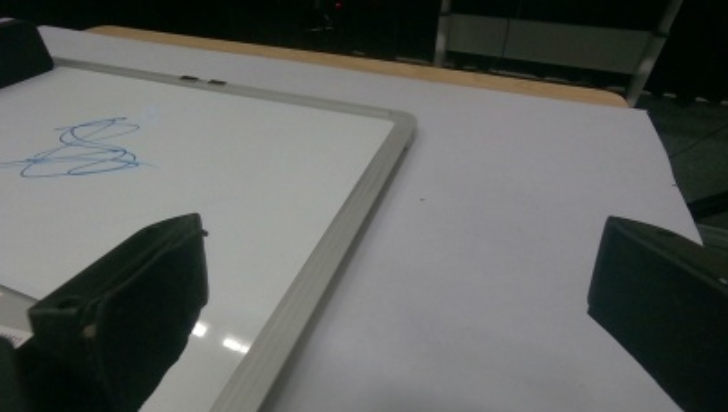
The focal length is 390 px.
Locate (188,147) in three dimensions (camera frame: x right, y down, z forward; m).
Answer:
(-0.131, -0.044, 0.290)

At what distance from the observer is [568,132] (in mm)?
328

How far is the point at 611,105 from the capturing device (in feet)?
1.32

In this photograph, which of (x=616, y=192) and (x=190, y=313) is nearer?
(x=190, y=313)

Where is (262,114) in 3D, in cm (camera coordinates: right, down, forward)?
(-8.6, -7.7, 33.1)

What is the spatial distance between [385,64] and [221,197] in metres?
0.33

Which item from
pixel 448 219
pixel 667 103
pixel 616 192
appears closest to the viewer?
pixel 448 219

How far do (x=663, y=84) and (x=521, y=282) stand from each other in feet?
7.08

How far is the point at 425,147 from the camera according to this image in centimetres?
30.6

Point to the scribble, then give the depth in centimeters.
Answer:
(78, 149), 28.7 centimeters

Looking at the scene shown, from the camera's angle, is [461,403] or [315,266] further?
[315,266]

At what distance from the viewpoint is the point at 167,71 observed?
43.0 centimetres

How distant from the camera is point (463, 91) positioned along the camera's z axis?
1.285 feet

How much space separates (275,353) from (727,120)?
233.4 centimetres

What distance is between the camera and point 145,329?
65 millimetres

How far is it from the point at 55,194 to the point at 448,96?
12.81 inches

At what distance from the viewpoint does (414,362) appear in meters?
0.17

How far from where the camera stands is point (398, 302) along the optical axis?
0.630ft
